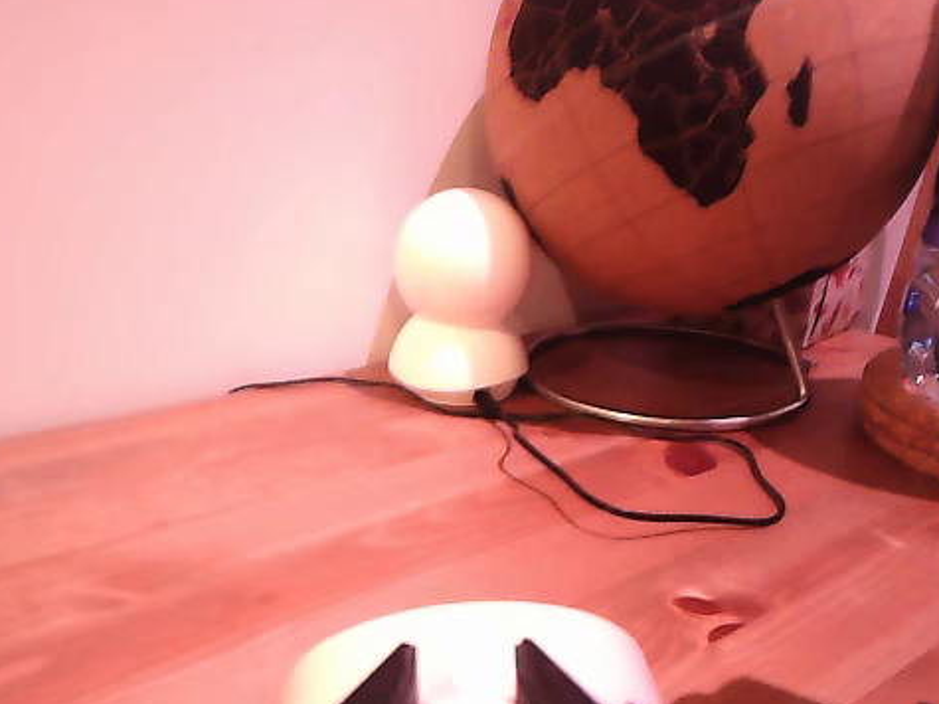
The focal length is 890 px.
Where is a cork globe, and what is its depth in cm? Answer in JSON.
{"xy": [704, 147], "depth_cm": 40.9}
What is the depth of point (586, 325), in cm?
65.6
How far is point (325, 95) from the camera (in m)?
0.479
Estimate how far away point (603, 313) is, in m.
0.662
